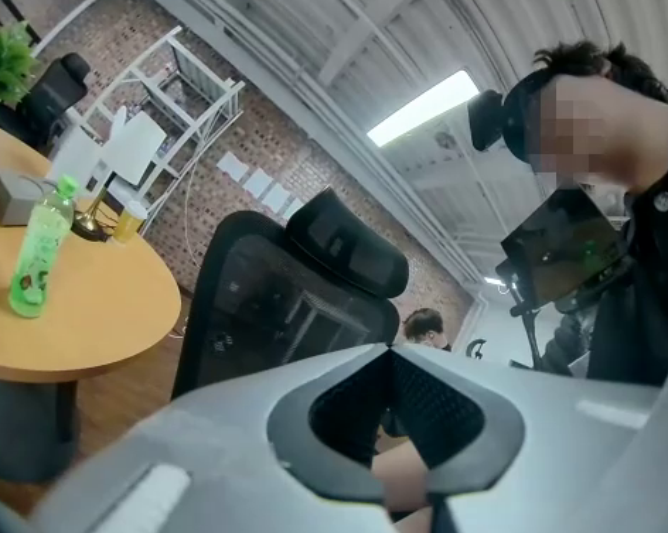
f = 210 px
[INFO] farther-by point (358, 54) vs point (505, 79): 58 centimeters
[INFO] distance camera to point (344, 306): 52 centimeters
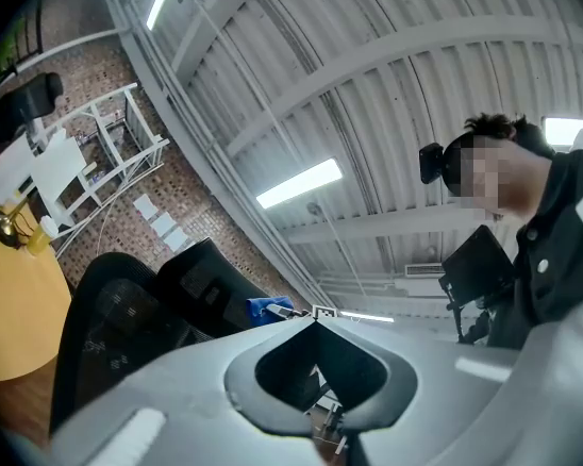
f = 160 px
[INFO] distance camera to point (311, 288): 337 centimeters
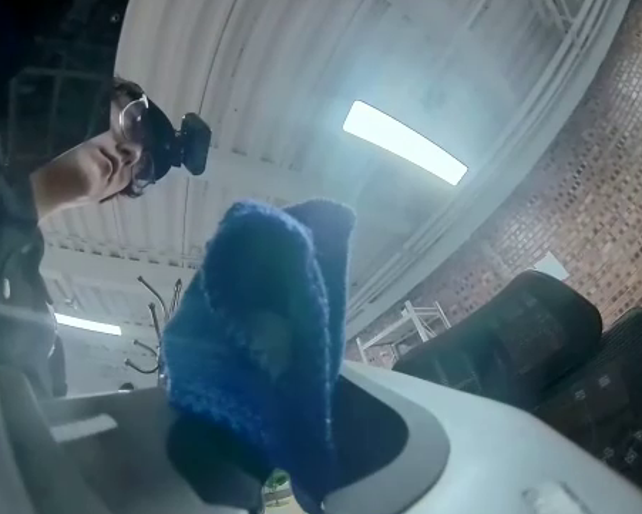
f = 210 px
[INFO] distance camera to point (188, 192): 174 centimeters
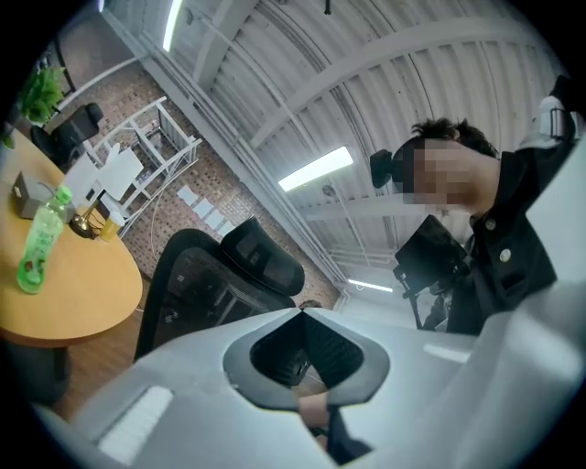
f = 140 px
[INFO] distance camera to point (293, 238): 317 centimeters
